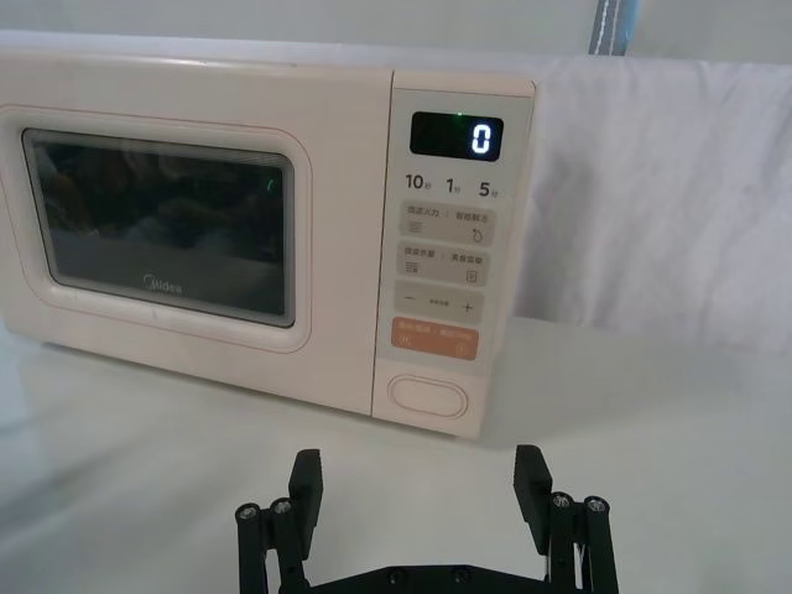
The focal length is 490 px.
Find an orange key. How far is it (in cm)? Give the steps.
Position in the image: (436, 338)
Edges: (391, 330), (476, 346)
Size in pixels = √((476 - 391)² + (346 - 330)²) = 86 px
Real size ≈ 5.8 cm
Distance from the camera = focal length × real size / size in pixels = 490 × 5.8 / 86 = 33.0 cm
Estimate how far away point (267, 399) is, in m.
0.397
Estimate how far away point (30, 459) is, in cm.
31.7
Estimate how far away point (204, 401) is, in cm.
38.7
